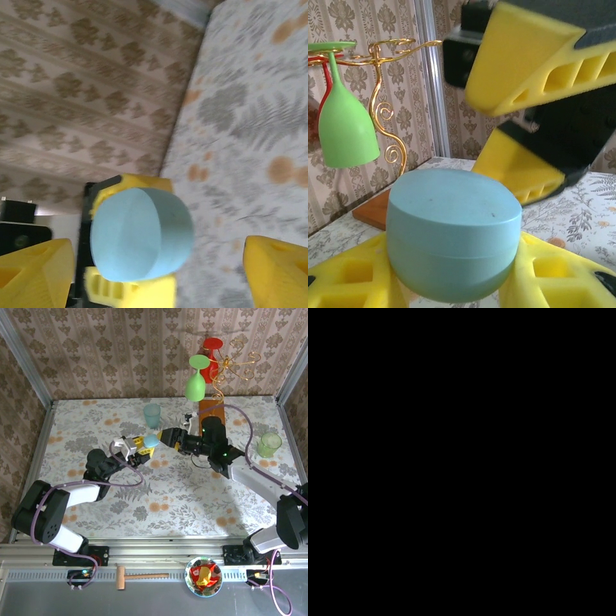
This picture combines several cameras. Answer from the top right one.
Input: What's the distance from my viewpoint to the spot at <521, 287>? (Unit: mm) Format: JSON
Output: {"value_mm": 59}
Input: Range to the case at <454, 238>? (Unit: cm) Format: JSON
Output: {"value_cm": 5.7}
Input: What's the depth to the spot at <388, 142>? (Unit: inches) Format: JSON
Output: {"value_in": 27.1}
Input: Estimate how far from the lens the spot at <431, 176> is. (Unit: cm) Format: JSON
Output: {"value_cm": 8.8}
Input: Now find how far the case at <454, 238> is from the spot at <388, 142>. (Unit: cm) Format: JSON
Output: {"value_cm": 66.5}
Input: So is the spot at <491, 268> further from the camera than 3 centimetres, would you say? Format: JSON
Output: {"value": true}
